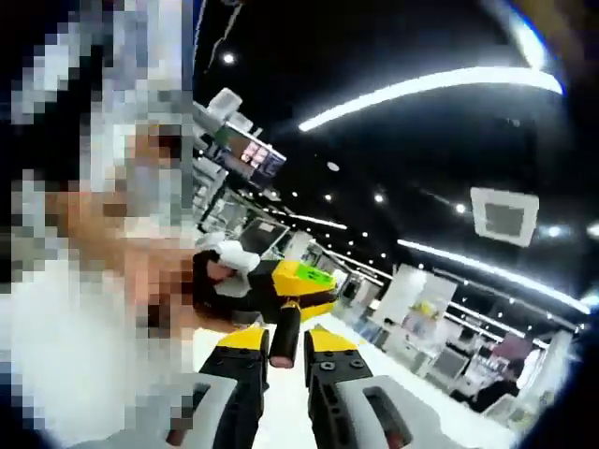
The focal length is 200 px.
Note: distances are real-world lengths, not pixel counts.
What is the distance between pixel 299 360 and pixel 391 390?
1.263 feet

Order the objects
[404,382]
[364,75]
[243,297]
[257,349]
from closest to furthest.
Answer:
[257,349]
[243,297]
[404,382]
[364,75]

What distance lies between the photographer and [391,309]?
183.35 inches

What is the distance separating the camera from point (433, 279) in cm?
345.2

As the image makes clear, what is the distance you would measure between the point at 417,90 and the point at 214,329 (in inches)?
81.93

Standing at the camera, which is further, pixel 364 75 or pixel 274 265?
pixel 364 75

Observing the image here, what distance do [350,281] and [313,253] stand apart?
1445 mm

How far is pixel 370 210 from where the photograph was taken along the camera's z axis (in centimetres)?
428.8

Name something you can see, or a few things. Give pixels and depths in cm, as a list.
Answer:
- cap [284,334]: 11.3 cm

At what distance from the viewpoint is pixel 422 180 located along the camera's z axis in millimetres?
2552

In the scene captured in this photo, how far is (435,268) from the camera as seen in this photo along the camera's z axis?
171.76 inches

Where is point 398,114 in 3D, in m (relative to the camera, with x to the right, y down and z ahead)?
(1.365, -1.540, 1.893)

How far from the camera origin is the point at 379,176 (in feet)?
10.434

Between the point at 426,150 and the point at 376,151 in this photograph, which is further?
the point at 376,151

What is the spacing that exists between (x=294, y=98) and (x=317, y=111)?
1.446 ft

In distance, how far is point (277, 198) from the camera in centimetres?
578.0

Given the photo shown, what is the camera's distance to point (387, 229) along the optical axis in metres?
4.538

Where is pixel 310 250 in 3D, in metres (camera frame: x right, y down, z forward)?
(0.562, 0.436, 5.763)
